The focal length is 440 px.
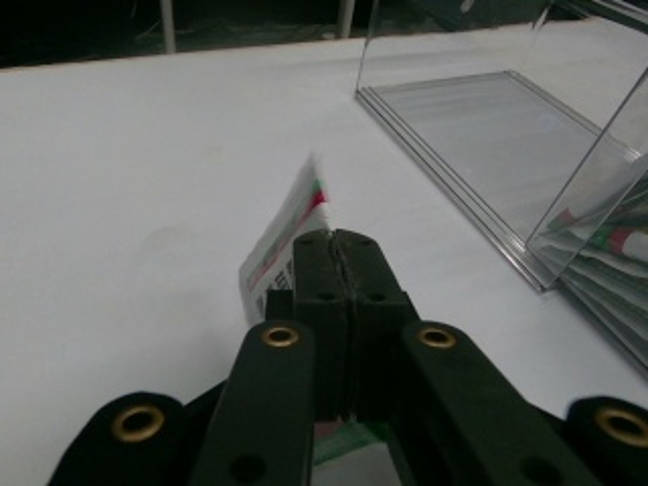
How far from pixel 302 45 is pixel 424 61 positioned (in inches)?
4.32

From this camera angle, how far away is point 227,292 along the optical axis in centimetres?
18.5

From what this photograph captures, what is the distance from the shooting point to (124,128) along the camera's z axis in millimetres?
252

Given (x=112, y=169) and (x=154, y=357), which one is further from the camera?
(x=112, y=169)

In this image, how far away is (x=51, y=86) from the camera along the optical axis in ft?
0.895

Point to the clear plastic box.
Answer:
(568,152)

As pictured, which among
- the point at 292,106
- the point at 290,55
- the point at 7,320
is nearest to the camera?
the point at 7,320

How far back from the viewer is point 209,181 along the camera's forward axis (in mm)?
231

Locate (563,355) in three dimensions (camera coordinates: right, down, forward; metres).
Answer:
(0.099, 0.047, 0.190)

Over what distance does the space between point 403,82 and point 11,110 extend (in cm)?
25.3

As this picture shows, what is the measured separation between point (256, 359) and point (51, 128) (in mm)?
248

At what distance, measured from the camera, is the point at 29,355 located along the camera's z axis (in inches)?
6.00

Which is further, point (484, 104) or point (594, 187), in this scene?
point (484, 104)

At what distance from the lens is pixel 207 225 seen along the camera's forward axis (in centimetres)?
20.9

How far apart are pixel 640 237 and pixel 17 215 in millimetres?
268

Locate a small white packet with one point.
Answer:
(286, 233)

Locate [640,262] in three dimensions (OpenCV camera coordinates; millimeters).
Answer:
(122, 7, 179)

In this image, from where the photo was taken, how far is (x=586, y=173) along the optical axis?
175 mm

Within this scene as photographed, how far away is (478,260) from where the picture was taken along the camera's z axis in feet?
0.724
